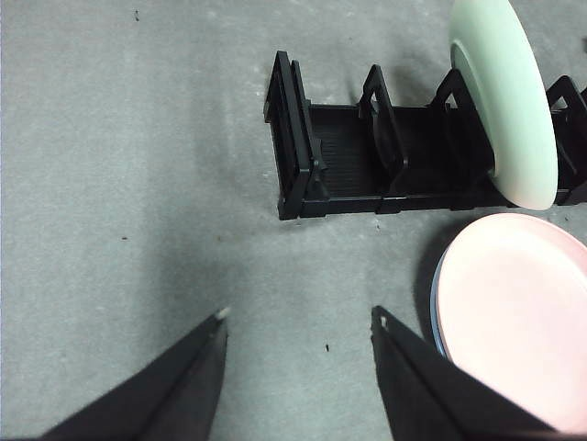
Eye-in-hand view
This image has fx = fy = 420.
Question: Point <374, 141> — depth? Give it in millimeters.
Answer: Point <374, 141> sits about 397 mm away.

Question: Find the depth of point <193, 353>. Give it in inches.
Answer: Depth: 3.7 in.

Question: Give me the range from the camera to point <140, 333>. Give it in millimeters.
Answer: Looks like 303 mm.

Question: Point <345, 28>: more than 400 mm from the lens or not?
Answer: Yes

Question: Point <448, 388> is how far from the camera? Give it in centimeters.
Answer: That's 7.9 cm.

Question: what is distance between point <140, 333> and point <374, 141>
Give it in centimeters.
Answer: It comes to 26.1 cm.

